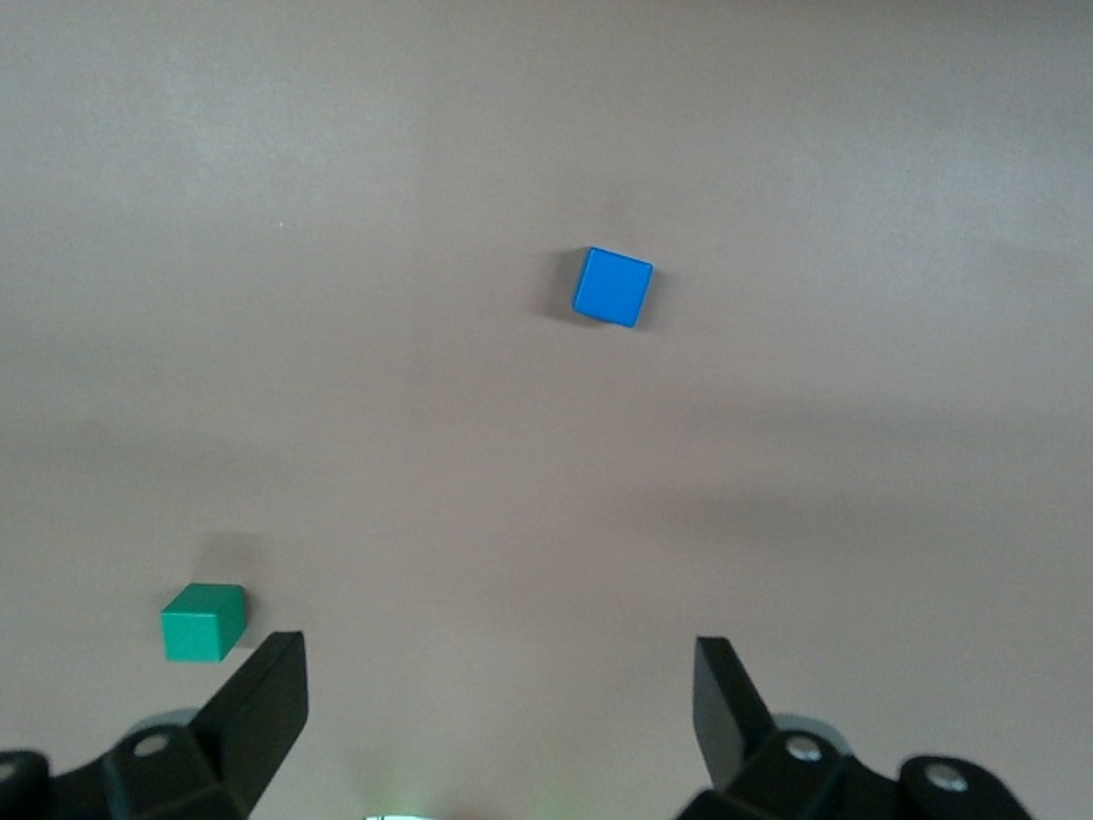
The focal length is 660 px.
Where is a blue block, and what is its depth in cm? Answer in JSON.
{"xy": [612, 286], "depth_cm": 49.7}
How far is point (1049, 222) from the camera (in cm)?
53.8
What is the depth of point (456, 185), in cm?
52.3
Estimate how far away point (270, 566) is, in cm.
60.4
